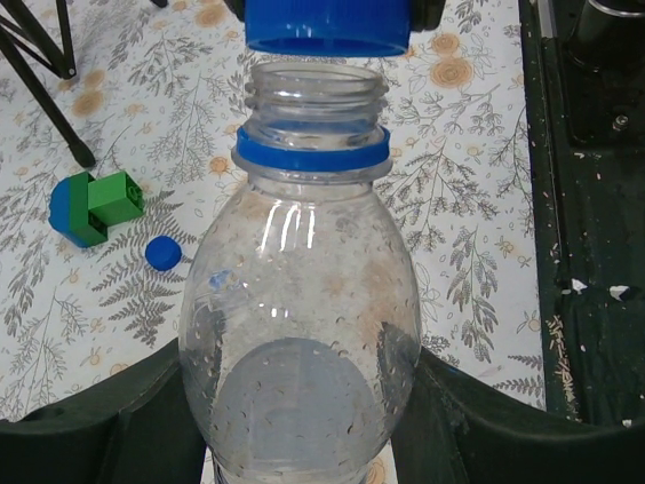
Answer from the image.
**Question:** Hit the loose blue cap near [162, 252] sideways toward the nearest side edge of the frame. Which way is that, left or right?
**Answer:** left

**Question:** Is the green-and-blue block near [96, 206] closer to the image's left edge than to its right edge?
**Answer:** yes

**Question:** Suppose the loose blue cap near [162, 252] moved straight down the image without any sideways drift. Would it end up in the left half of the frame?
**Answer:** yes

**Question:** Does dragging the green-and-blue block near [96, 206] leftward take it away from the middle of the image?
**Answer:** yes

